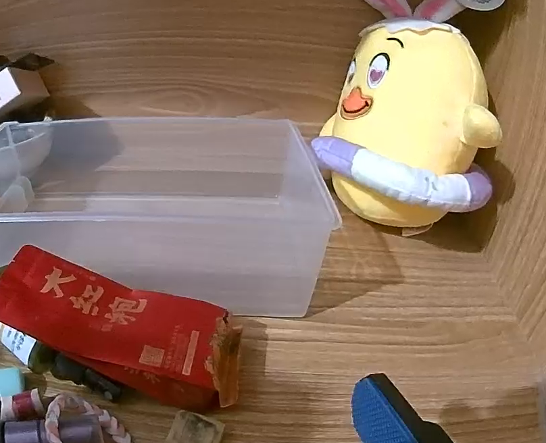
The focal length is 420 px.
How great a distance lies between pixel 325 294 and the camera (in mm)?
284

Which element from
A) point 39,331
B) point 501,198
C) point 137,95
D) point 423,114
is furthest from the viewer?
point 137,95

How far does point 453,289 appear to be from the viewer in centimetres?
30.3

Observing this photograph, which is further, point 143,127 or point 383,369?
point 143,127

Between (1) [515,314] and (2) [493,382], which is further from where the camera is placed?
(1) [515,314]

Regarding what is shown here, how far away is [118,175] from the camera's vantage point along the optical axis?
1.158ft

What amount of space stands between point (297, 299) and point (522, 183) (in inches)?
8.21

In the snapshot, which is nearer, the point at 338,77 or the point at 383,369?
the point at 383,369

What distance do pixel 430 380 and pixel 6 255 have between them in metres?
0.264

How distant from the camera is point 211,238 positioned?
216 millimetres

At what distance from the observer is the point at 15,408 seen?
16.0 centimetres

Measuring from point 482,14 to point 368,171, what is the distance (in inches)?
8.38

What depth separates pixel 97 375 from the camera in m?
0.184

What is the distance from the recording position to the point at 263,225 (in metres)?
0.214

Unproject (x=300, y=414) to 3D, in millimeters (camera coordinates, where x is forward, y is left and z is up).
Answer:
(200, -18, -99)

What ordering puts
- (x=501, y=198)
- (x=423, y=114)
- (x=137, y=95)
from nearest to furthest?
(x=423, y=114), (x=501, y=198), (x=137, y=95)

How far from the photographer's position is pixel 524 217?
11.36 inches

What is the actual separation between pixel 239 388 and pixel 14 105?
13.31 inches

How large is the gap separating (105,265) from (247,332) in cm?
9.3

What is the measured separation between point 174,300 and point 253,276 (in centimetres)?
4.7

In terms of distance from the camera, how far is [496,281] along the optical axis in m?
0.318

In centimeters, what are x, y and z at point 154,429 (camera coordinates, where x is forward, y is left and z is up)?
(18.1, 5.5, -10.2)

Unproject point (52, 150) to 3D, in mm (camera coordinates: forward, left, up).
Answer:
(330, 192, 68)
